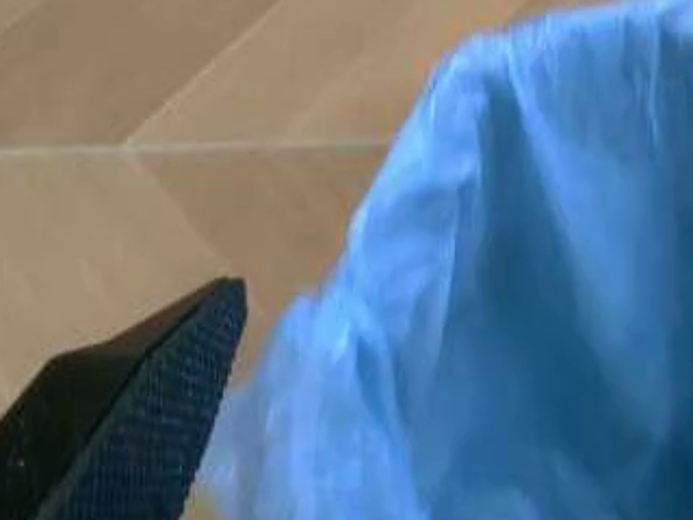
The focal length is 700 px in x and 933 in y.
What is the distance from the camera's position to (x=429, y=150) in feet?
0.765

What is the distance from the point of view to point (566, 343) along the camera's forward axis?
0.976ft

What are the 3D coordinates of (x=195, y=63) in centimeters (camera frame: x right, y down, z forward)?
(-11.2, -11.3, 57.2)

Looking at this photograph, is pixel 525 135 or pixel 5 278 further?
pixel 5 278

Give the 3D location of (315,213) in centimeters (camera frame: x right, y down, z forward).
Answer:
(-2.0, -2.4, 50.5)

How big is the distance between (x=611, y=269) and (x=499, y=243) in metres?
0.050

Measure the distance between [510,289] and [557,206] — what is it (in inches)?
1.51

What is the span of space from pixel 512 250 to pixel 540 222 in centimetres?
1.6

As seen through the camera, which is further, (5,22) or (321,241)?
(5,22)

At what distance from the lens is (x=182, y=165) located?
0.534m

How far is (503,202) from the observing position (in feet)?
0.861

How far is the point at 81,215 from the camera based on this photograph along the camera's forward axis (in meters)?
0.527

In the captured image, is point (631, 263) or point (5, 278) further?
point (5, 278)

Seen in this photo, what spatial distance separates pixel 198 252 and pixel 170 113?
0.097 metres

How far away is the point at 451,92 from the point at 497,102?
18 mm

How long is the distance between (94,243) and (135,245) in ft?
0.092

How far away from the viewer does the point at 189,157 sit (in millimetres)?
536

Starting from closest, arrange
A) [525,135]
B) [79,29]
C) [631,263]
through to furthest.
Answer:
[525,135] → [631,263] → [79,29]

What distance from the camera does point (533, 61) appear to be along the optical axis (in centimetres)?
23.6

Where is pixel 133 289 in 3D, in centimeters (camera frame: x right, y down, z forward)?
(-14.0, 1.5, 49.9)

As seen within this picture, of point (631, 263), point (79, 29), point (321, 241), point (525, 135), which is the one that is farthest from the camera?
point (79, 29)

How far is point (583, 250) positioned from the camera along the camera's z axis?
0.270 m

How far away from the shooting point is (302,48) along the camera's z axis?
0.567 m
